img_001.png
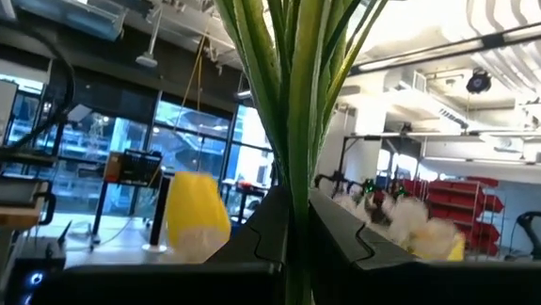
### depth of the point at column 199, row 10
around 3.94 meters

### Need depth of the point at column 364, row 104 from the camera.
around 5.45 meters

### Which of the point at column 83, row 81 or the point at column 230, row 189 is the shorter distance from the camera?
the point at column 83, row 81

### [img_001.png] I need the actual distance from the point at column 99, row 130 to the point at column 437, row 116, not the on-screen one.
around 5.81 meters

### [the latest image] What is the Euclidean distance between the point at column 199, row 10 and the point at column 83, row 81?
around 2.09 meters

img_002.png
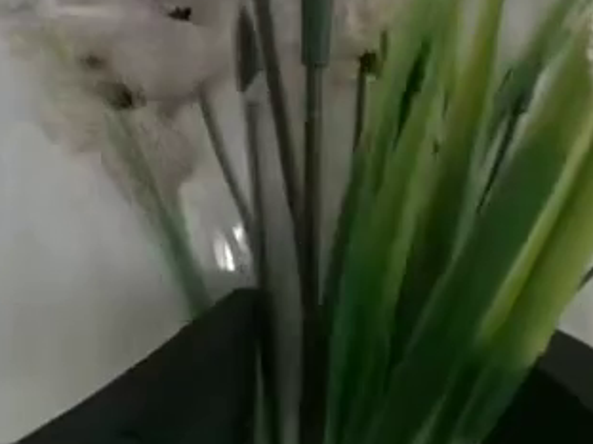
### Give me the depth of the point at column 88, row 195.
around 0.11 meters

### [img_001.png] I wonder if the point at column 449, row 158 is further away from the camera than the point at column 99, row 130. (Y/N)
Y

